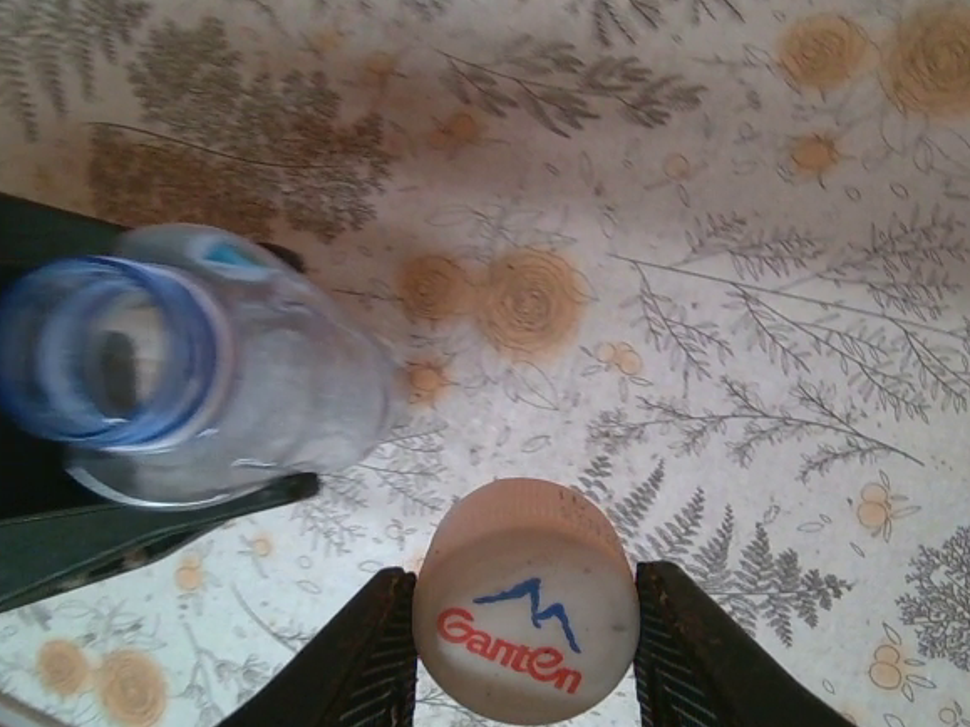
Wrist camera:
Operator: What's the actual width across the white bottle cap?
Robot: 3.0 centimeters
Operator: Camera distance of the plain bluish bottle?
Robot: 10.2 centimeters
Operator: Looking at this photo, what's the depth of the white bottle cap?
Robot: 8.5 centimeters
